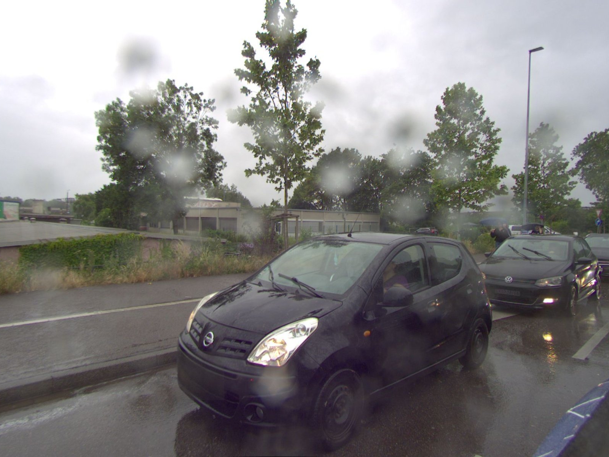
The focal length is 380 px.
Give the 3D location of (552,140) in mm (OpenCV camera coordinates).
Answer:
(17588, -6036, 28273)

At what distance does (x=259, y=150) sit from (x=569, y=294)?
9.38 metres

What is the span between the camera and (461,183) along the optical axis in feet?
66.1

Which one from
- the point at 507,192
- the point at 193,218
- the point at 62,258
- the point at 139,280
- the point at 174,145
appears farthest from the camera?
the point at 193,218

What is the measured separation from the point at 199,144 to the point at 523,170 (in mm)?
28100

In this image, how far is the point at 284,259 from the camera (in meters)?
4.05

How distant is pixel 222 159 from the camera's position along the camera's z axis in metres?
37.9

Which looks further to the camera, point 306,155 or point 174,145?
point 174,145

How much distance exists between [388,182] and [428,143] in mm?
48886

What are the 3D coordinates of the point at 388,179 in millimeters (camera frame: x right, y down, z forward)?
(14196, -8096, 65643)

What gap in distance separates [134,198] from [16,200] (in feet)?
83.2

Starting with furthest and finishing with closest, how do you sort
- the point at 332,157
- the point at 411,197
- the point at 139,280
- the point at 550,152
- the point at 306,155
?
the point at 332,157 → the point at 411,197 → the point at 550,152 → the point at 306,155 → the point at 139,280

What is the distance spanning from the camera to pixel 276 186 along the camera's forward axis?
13.1 m

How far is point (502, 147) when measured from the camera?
20.4m

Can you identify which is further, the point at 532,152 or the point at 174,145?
the point at 174,145

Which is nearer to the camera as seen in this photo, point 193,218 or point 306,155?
point 306,155

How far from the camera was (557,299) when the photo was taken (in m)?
6.93

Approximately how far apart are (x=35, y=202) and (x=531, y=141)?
63839 millimetres

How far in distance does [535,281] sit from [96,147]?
33.7m

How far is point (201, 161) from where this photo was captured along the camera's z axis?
35.1m

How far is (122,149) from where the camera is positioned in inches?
1128

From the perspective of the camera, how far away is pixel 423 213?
6496 centimetres

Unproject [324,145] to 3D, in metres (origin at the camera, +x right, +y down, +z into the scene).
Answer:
(0.67, -2.72, 12.92)
